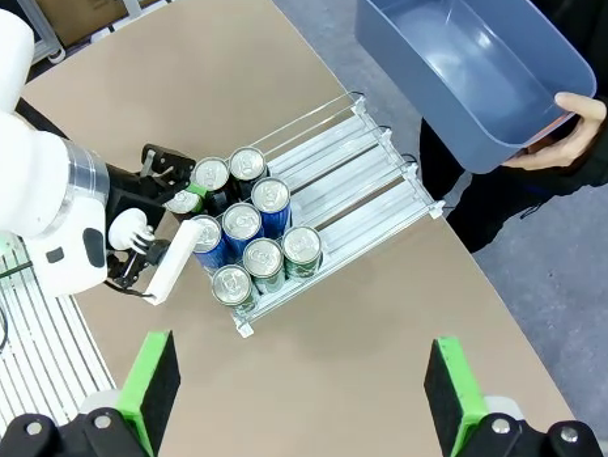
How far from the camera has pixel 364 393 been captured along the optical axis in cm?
67.5

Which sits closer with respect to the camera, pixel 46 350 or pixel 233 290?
pixel 233 290

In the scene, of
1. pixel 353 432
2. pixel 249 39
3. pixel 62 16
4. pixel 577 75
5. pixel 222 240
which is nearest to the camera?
pixel 577 75

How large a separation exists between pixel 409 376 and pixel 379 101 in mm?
1398

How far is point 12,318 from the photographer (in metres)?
0.832

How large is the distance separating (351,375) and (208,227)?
307 mm

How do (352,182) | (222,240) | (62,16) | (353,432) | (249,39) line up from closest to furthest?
(222,240) < (353,432) < (352,182) < (249,39) < (62,16)

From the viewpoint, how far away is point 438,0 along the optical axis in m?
0.595

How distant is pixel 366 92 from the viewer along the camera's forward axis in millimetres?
1869

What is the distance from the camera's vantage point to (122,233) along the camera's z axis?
0.367m

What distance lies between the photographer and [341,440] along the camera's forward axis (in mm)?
654

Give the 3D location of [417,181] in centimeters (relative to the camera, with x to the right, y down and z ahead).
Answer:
(19.0, -7.8, 76.9)

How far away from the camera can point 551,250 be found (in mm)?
1670

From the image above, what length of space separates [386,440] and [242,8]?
2.778 ft

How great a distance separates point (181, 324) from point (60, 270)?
38.4cm

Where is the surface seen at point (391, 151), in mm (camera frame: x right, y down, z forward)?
(150, -131, 785)

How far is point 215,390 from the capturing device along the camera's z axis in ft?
2.217

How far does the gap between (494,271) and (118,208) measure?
61.63 inches

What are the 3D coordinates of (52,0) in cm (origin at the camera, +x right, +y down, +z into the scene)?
(-106.2, -96.1, 162.6)

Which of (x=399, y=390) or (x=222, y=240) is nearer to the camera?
(x=222, y=240)

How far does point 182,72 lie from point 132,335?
0.492m

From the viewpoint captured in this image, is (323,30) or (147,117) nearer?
(147,117)

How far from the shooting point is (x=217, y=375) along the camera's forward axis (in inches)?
26.89
